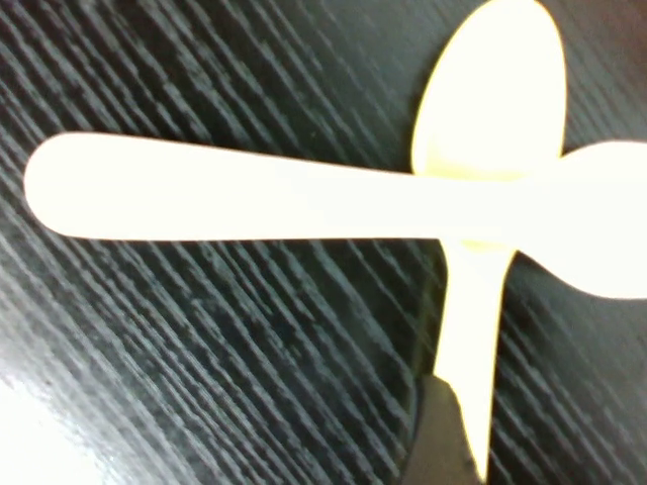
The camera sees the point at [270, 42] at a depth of 0.144 metres.
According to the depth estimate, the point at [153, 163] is 0.140 metres from the camera.
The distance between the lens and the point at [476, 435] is 0.158 metres.
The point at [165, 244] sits 0.150 metres from the camera.
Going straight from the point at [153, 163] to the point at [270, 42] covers 0.039 metres.
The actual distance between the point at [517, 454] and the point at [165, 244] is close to 0.106 metres.
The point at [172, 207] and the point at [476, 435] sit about 0.095 metres from each other.
